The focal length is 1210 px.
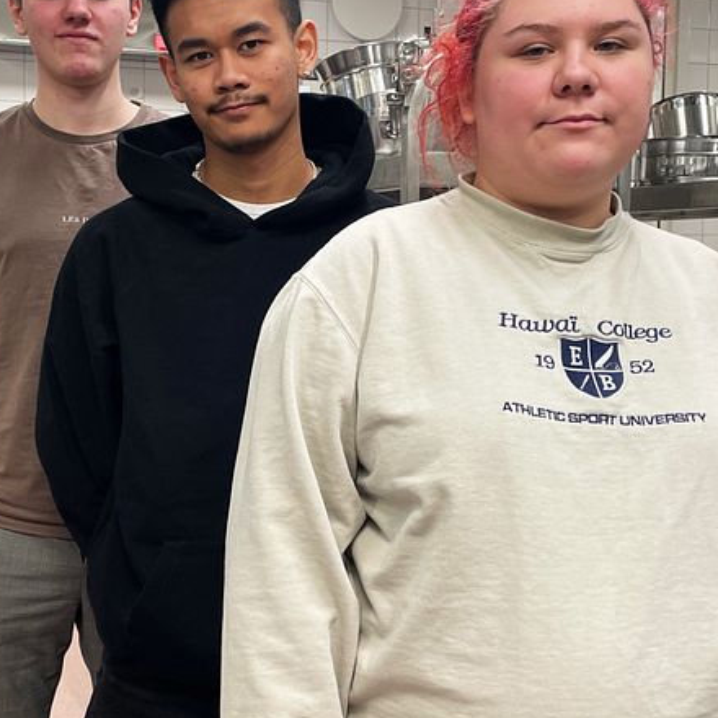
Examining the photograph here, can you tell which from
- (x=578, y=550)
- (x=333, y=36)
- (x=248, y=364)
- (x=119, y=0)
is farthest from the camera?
(x=333, y=36)

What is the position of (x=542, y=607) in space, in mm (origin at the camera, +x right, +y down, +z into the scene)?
(156, 211, 1017)

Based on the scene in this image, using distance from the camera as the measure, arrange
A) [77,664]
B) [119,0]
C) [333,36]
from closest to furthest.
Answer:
[119,0] → [77,664] → [333,36]

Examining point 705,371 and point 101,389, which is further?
point 101,389

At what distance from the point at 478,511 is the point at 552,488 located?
0.07 metres

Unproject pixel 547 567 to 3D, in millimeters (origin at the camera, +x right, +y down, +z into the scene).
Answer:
(161, 178, 1022)

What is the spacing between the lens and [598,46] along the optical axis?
111cm

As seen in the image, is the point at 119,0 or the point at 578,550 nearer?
the point at 578,550

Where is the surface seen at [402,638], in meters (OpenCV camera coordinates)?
(0.04, 0.25, 1.05)

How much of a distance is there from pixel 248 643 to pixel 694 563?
401 mm

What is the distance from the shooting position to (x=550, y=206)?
115 cm

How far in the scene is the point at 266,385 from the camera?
1.09 metres

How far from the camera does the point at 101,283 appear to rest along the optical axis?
4.85 ft

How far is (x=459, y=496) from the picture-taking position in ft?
3.38

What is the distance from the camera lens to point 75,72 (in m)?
1.88

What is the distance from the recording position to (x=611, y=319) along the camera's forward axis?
1.12 m

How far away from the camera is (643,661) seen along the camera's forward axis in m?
1.03

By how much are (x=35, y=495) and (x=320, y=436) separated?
886 mm

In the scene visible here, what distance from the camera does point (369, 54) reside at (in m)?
2.81

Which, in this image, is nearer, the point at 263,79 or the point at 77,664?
the point at 263,79

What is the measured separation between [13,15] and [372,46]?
0.98m

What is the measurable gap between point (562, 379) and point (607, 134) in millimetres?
230

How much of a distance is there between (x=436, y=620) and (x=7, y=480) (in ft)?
3.25
